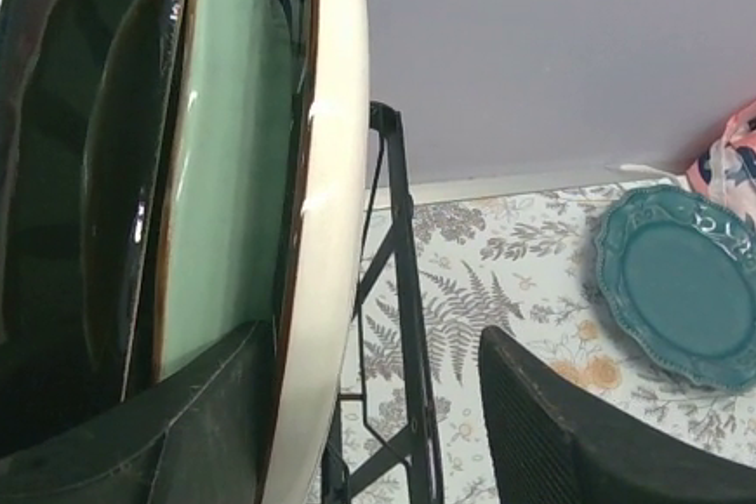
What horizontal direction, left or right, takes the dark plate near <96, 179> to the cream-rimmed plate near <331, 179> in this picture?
right
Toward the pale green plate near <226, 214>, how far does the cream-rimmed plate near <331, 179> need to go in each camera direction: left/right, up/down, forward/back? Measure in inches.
left by 0.8 inches, then down by 0.2 inches, then forward by 0.3 inches
